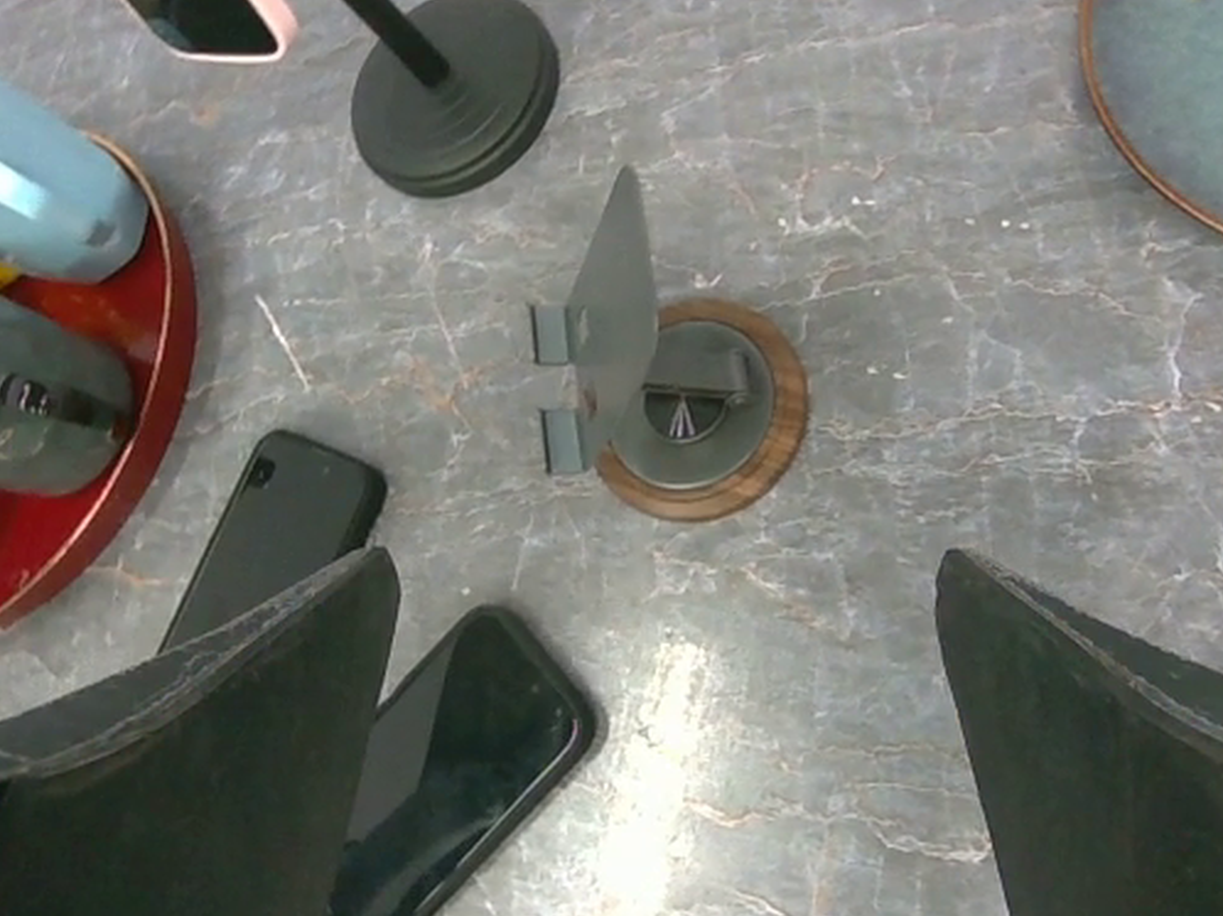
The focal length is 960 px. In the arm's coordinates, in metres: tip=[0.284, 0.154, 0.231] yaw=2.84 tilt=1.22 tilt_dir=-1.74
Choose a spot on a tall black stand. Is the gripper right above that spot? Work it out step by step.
Tall black stand: at (455, 92)
Where the gripper would land: (871, 686)
Gap right in the image ≈ -0.173 m
Gap up in the image ≈ 0.281 m
Image right, in the arm's axes = (cos(yaw), sin(yaw)) = (cos(2.84), sin(2.84)) = (-0.955, 0.297)
Image up, in the arm's axes = (-sin(yaw), cos(yaw)) = (-0.297, -0.955)
Move = gap right * image right + gap up * image up = -0.173 * (-0.955, 0.297) + 0.281 * (-0.297, -0.955) = (0.082, -0.320) m
Target = tip + move = (0.284, 0.154) + (0.082, -0.320) = (0.366, -0.166) m
Length of the move = sqrt(0.082^2 + (-0.320)^2) = 0.330 m
Lined up (within 0.02 m)? 0.330 >= 0.02, so no
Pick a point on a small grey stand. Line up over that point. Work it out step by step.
Small grey stand: at (676, 406)
Where the gripper would land: (871, 686)
Gap right in the image ≈ -0.066 m
Gap up in the image ≈ 0.109 m
Image right, in the arm's axes = (cos(yaw), sin(yaw)) = (cos(2.84), sin(2.84)) = (-0.955, 0.297)
Image up, in the arm's axes = (-sin(yaw), cos(yaw)) = (-0.297, -0.955)
Move = gap right * image right + gap up * image up = -0.066 * (-0.955, 0.297) + 0.109 * (-0.297, -0.955) = (0.031, -0.124) m
Target = tip + move = (0.284, 0.154) + (0.031, -0.124) = (0.315, 0.030) m
Length of the move = sqrt(0.031^2 + (-0.124)^2) = 0.128 m
Lined up before the move (within 0.02 m)? 0.128 >= 0.02, so no
